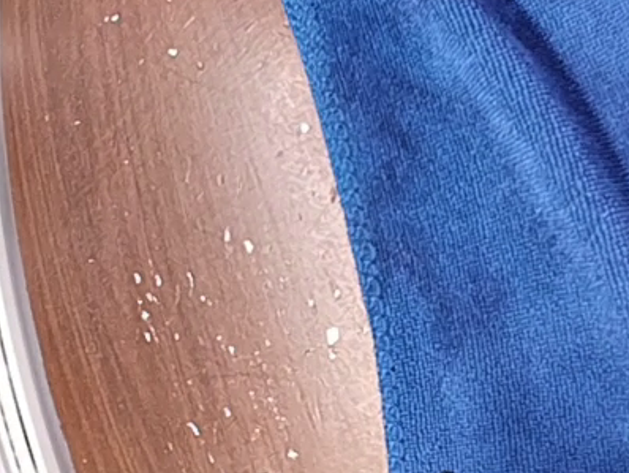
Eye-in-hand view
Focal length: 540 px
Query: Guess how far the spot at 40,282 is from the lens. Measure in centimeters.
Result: 26
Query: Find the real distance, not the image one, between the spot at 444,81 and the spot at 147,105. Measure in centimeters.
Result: 13
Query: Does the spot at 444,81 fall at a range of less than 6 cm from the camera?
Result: No.
